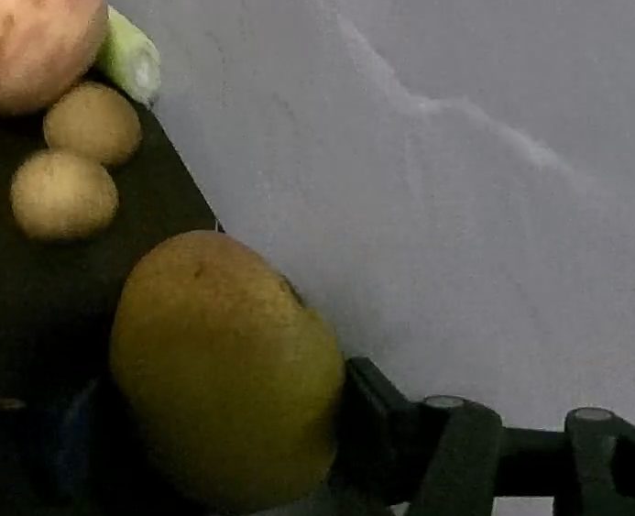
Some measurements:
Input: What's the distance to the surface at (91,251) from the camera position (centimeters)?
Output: Its depth is about 19.1 cm.
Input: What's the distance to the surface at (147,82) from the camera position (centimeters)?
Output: Its depth is about 22.1 cm.
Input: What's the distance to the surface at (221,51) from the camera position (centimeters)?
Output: Its depth is about 20.0 cm.
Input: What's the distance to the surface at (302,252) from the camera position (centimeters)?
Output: Its depth is about 20.3 cm.
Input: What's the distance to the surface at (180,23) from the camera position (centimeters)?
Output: Its depth is about 20.8 cm.
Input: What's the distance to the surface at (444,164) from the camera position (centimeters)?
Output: Its depth is about 16.1 cm.
